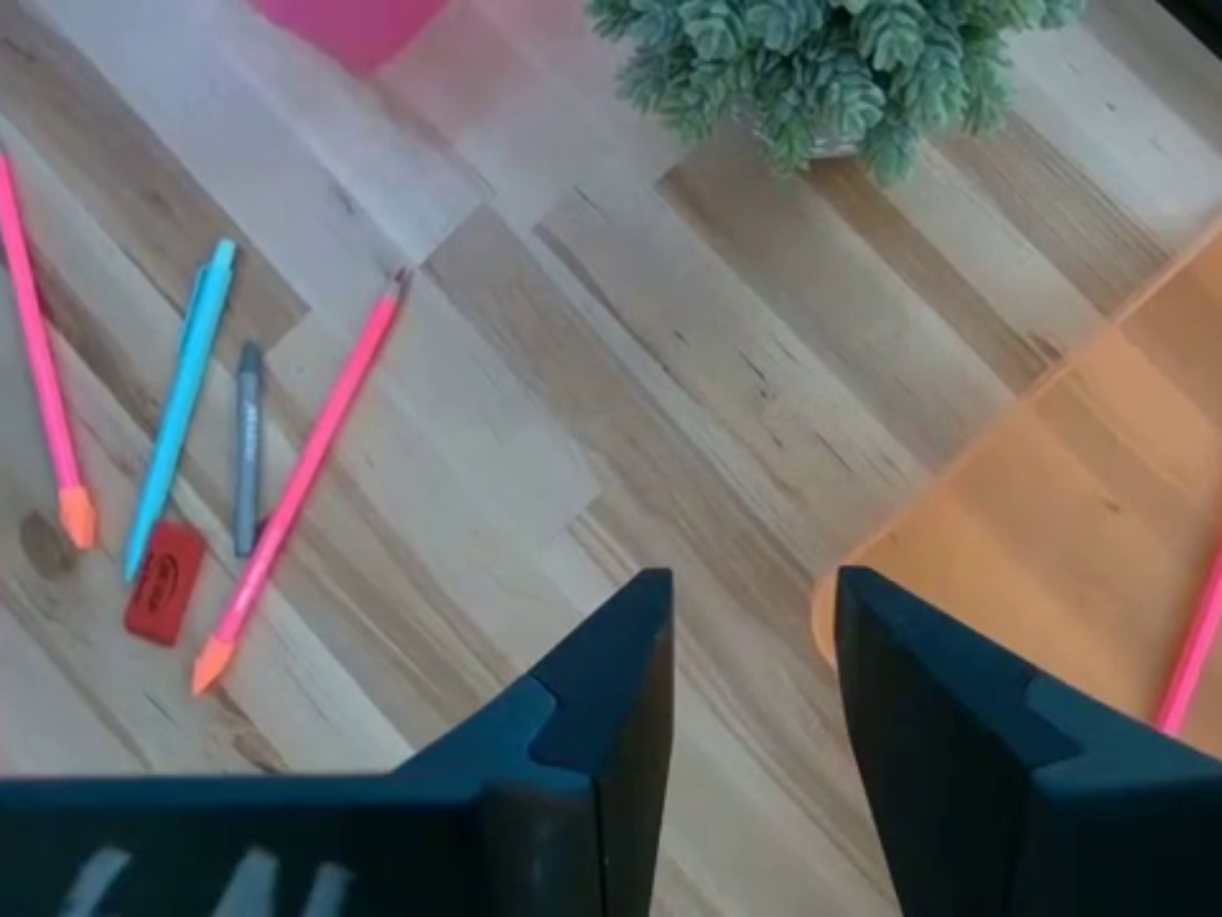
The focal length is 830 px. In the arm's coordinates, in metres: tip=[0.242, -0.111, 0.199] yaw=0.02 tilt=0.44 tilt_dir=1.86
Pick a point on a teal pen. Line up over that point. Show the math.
Teal pen: pixel (215, 278)
Where the gripper would land: (782, 543)
Gap right in the picture ≈ -0.231 m
Gap up in the picture ≈ 0.107 m
Picture right, in the arm's axes = (cos(yaw), sin(yaw)) = (cos(0.02), sin(0.02)) = (1.000, 0.020)
Picture up, in the arm's axes = (-sin(yaw), cos(yaw)) = (-0.020, 1.000)
Move = gap right × picture right + gap up × picture up = -0.231 × (1.000, 0.020) + 0.107 × (-0.020, 1.000) = (-0.233, 0.102) m
New position = tip + move = (0.242, -0.111) + (-0.233, 0.102) = (0.009, -0.009) m
Distance to move = √((-0.233)² + 0.102²) = 0.254 m
Lined up before the move (within 0.02 m)? 0.254 ≥ 0.02, so no
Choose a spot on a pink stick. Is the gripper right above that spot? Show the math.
Pink stick: pixel (21, 276)
Where the gripper would land: (782, 543)
Gap right in the picture ≈ -0.321 m
Gap up in the picture ≈ 0.110 m
Picture right, in the arm's axes = (cos(yaw), sin(yaw)) = (cos(0.02), sin(0.02)) = (1.000, 0.020)
Picture up, in the arm's axes = (-sin(yaw), cos(yaw)) = (-0.020, 1.000)
Move = gap right × picture right + gap up × picture up = -0.321 × (1.000, 0.020) + 0.110 × (-0.020, 1.000) = (-0.323, 0.104) m
New position = tip + move = (0.242, -0.111) + (-0.323, 0.104) = (-0.081, -0.007) m
Distance to move = √((-0.323)² + 0.104²) = 0.339 m
Lined up (within 0.02 m)? 0.339 ≥ 0.02, so no
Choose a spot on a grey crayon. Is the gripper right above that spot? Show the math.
Grey crayon: pixel (248, 459)
Where the gripper would land: (782, 543)
Gap right in the picture ≈ -0.217 m
Gap up in the picture ≈ 0.032 m
Picture right, in the arm's axes = (cos(yaw), sin(yaw)) = (cos(0.02), sin(0.02)) = (1.000, 0.020)
Picture up, in the arm's axes = (-sin(yaw), cos(yaw)) = (-0.020, 1.000)
Move = gap right × picture right + gap up × picture up = -0.217 × (1.000, 0.020) + 0.032 × (-0.020, 1.000) = (-0.218, 0.028) m
New position = tip + move = (0.242, -0.111) + (-0.218, 0.028) = (0.024, -0.083) m
Distance to move = √((-0.218)² + 0.028²) = 0.220 m
Lined up (within 0.02 m)? 0.220 ≥ 0.02, so no
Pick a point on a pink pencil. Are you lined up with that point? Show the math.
Pink pencil: pixel (220, 645)
Where the gripper would land: (782, 543)
Gap right in the picture ≈ -0.227 m
Gap up in the picture ≈ -0.043 m
Picture right, in the arm's axes = (cos(yaw), sin(yaw)) = (cos(0.02), sin(0.02)) = (1.000, 0.020)
Picture up, in the arm's axes = (-sin(yaw), cos(yaw)) = (-0.020, 1.000)
Move = gap right × picture right + gap up × picture up = -0.227 × (1.000, 0.020) + (-0.043) × (-0.020, 1.000) = (-0.226, -0.048) m
New position = tip + move = (0.242, -0.111) + (-0.226, -0.048) = (0.016, -0.159) m
Distance to move = √((-0.226)² + (-0.048)²) = 0.231 m
Lined up (within 0.02 m)? 0.231 ≥ 0.02, so no
